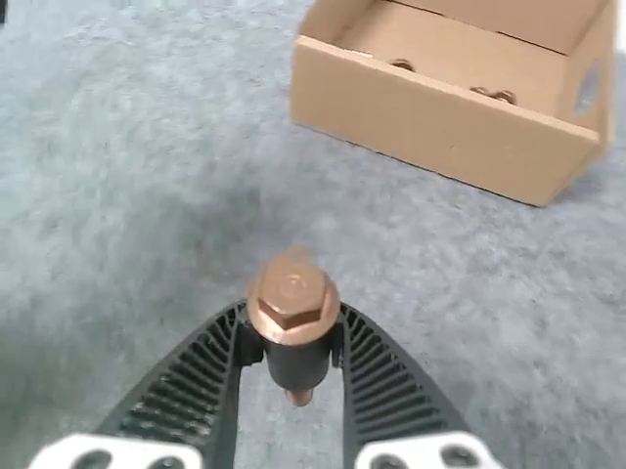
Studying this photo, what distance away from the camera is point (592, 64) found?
0.33 metres

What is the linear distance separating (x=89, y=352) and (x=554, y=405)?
0.24 metres

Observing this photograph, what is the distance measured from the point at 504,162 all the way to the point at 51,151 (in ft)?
0.97

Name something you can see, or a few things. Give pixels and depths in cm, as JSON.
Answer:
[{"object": "black sleeve", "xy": [292, 363], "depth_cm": 11.8}]

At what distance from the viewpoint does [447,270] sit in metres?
0.27

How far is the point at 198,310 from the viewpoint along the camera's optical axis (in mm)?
246

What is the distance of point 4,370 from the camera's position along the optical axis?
221 mm

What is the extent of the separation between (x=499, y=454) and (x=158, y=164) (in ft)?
0.86

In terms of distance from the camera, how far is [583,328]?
0.841ft

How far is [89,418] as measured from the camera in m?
0.21

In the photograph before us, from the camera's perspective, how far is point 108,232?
0.874 feet

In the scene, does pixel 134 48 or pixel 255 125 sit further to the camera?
pixel 134 48

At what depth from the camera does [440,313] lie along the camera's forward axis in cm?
25.5

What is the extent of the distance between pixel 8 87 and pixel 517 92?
38.9 centimetres

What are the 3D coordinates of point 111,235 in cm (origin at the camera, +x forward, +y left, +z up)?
(26.5, 12.7, -0.1)

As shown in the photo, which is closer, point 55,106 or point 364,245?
point 364,245

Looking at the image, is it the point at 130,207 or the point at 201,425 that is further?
the point at 130,207

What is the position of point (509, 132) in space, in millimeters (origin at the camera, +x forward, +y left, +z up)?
(259, -109, 60)
